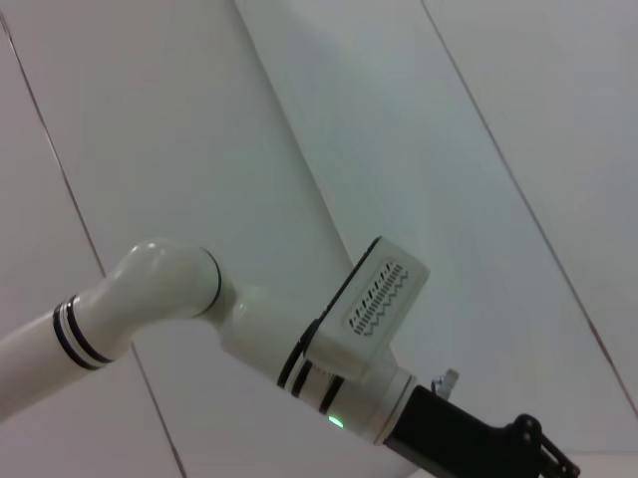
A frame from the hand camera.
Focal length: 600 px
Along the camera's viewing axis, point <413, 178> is 87 centimeters out.
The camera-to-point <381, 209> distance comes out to 96 centimeters.
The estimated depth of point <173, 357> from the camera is 87 centimeters.
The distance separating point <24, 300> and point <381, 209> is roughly 53 centimeters.
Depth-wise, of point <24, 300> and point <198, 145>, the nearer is point <24, 300>.
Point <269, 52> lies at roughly 107 centimeters from the camera.
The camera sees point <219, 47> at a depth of 105 centimeters.
